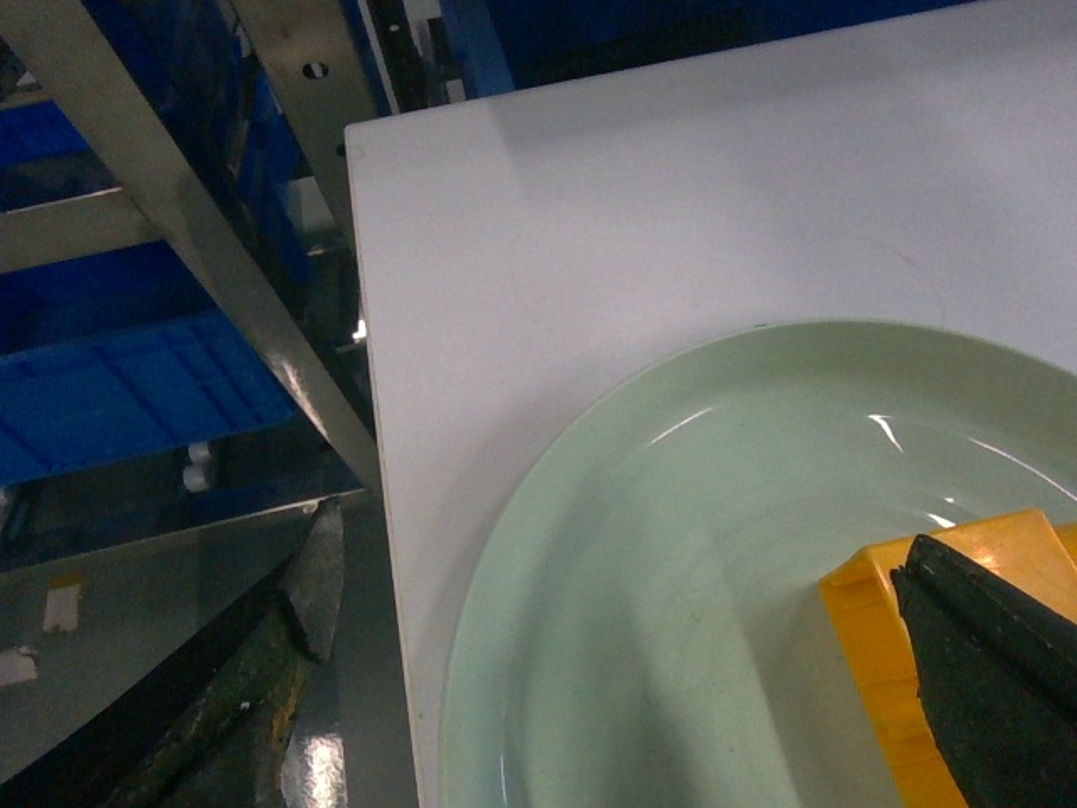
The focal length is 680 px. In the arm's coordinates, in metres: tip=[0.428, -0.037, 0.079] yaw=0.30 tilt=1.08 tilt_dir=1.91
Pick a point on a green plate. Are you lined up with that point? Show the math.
Green plate: at (673, 558)
Spot straight below the gripper: (615, 658)
Error right in the picture ~ 0.014 m
Error up in the picture ~ 0.023 m
Picture right, in the arm's axes = (cos(yaw), sin(yaw)) = (cos(0.30), sin(0.30)) = (0.955, 0.296)
Picture up, in the arm's axes = (-sin(yaw), cos(yaw)) = (-0.296, 0.955)
Move = error right * picture right + error up * picture up = 0.014 * (0.955, 0.296) + 0.023 * (-0.296, 0.955) = (0.007, 0.026) m
New position = tip + move = (0.428, -0.037) + (0.007, 0.026) = (0.435, -0.011) m
Length of the move = sqrt(0.007**2 + 0.026**2) = 0.027 m
Lined up (within 0.02 m)? 0.027 >= 0.02, so no
